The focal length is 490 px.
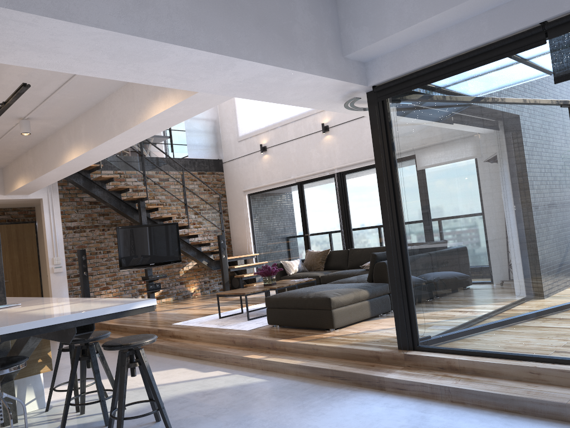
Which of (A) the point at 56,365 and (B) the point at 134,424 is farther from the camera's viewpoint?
(A) the point at 56,365

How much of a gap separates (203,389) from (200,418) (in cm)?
72

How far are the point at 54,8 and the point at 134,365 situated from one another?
2.13 metres

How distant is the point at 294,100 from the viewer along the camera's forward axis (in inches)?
154

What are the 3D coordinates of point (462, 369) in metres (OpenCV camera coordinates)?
(1.22, 1.02, 3.40)

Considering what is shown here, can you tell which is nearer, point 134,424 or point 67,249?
point 134,424

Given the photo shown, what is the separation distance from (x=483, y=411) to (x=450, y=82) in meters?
2.18

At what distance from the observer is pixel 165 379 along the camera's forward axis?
459 cm

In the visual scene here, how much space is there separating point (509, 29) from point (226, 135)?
858 centimetres

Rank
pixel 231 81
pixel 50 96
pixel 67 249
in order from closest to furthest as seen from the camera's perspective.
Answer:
pixel 231 81
pixel 50 96
pixel 67 249

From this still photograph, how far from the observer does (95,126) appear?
5.44m

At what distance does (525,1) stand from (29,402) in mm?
4634

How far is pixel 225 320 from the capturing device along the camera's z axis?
6425 mm

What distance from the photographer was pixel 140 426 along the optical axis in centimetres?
341

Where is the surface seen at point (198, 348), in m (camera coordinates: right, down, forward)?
(-0.94, 1.37, 5.37)

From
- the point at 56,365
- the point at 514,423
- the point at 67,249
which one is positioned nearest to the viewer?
the point at 514,423

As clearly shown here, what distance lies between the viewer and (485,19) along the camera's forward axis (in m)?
3.11

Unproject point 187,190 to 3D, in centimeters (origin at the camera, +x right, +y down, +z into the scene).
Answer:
(-185, -60, 942)

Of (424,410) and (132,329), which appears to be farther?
(132,329)

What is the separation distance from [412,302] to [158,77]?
2.43m

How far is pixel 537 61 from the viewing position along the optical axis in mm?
3058

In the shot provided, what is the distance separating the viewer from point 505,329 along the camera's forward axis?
330 centimetres

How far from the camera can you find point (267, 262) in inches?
407
